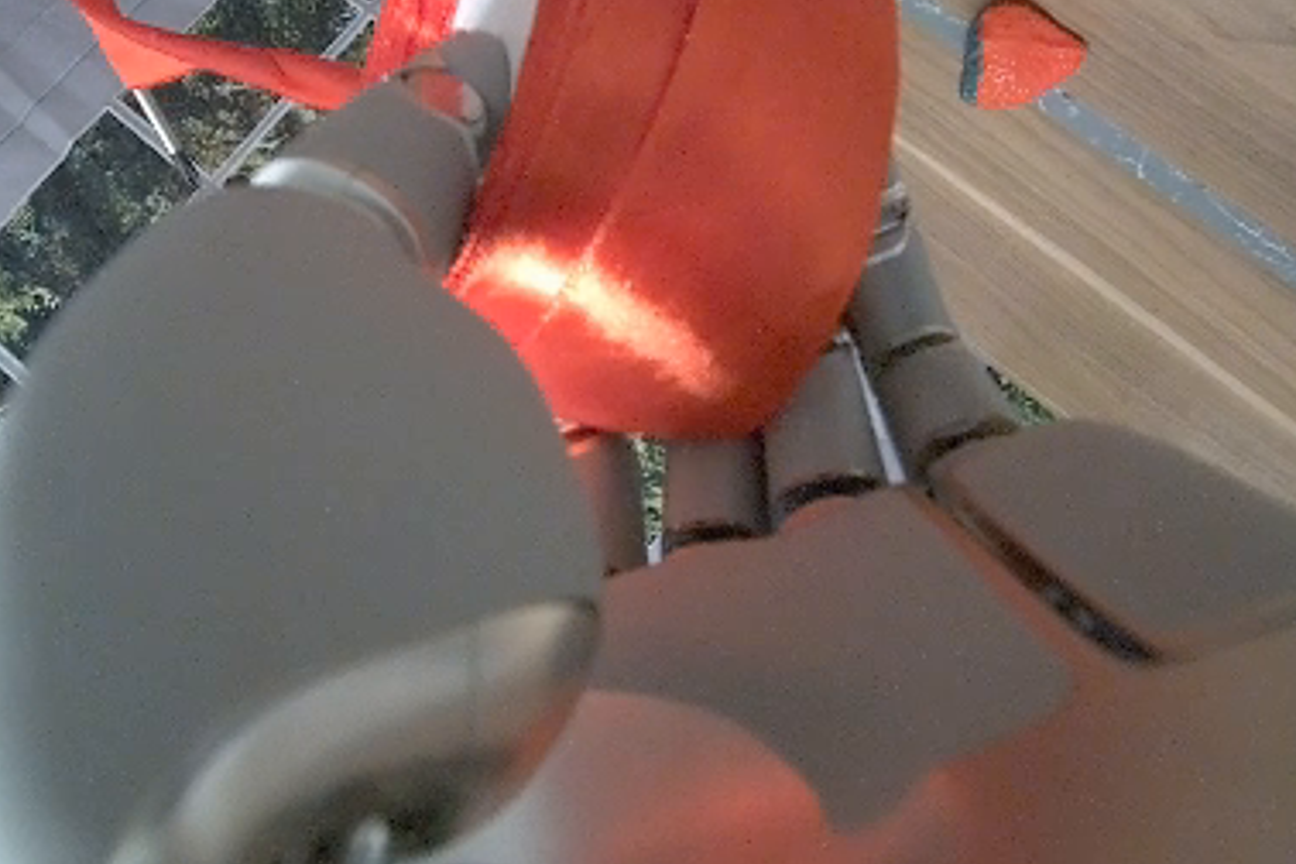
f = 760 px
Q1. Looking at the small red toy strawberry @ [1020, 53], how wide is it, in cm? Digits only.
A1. 4.4

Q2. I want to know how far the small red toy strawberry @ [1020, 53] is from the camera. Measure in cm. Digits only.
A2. 34.3

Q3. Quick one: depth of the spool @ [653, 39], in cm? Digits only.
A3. 9.5

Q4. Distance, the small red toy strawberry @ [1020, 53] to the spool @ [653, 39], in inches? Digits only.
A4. 12.7

